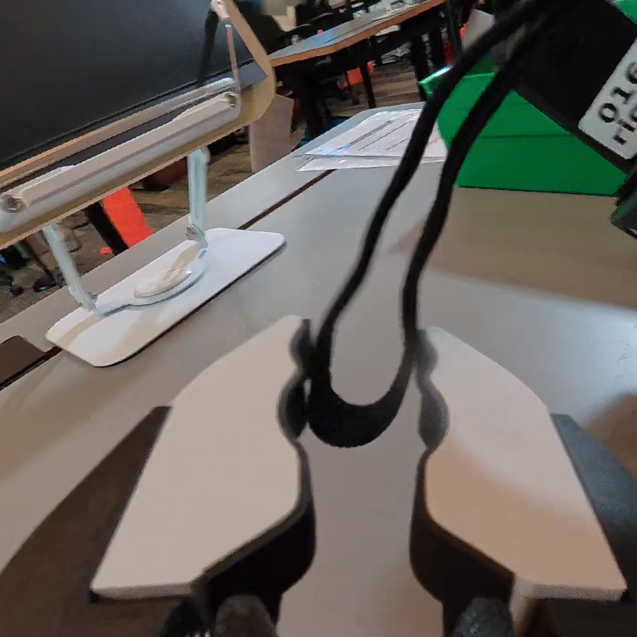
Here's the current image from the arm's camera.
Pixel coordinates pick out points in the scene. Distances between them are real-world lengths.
What's the as-the-crow-flies distance from pixel (407, 473) to pixel (286, 290)? Answer in a sentence.
The distance from pixel (407, 473) to pixel (286, 290) is 24 centimeters.
quick q: pixel (286, 290) under 89 centimeters from the cam? True or false?
True.
Estimate the camera's range to pixel (302, 231). Answer in a sentence.
The distance from the camera to pixel (302, 231) comes out to 53 centimeters.
Compared to pixel (339, 430), how much farther from the lens is pixel (369, 35)? Answer in a sentence.
Measured from the camera, pixel (369, 35) sits behind pixel (339, 430) by 219 centimeters.
What's the distance to pixel (156, 243) from the camera position? Answer in a sentence.
The distance from the camera to pixel (156, 243) is 67 centimeters.
Which object lies further away from the lens, pixel (407, 473) or pixel (592, 482)? Answer in a sentence.
Of pixel (407, 473) and pixel (592, 482), the more distant from the viewpoint is pixel (407, 473).
